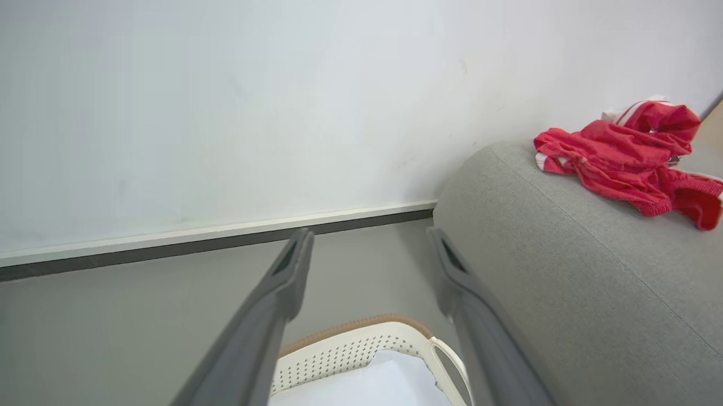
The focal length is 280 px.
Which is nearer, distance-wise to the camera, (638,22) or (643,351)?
(643,351)

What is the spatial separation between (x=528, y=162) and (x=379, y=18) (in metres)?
0.364

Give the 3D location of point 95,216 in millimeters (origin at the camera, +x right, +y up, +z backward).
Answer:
(-492, -2, -493)

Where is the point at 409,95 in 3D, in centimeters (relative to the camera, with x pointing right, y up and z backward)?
(9.8, 24.6, -56.0)

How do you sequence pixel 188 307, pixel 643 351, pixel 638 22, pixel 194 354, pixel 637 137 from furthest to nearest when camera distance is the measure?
pixel 638 22 → pixel 188 307 → pixel 194 354 → pixel 637 137 → pixel 643 351

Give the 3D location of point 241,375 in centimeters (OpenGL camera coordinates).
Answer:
(-2.5, -3.3, -5.6)

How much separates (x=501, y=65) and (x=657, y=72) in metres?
0.636

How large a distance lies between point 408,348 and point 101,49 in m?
0.620

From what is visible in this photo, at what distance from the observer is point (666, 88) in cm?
85.8

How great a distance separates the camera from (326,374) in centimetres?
46.5

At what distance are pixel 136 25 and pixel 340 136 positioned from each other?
348 millimetres

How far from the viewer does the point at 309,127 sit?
0.531 metres

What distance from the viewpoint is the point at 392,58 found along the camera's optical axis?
0.498 metres

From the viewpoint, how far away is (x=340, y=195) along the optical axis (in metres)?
0.684

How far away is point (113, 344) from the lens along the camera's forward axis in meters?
0.464

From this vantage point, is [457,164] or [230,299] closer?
[230,299]

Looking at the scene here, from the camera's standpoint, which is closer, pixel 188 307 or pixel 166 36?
pixel 166 36

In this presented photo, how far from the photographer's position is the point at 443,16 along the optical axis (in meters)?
0.476

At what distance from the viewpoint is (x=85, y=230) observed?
502 millimetres

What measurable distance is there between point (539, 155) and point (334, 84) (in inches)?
15.39

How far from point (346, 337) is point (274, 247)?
1.113 feet

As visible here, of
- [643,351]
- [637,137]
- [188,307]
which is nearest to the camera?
[643,351]

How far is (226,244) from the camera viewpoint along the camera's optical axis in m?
0.650
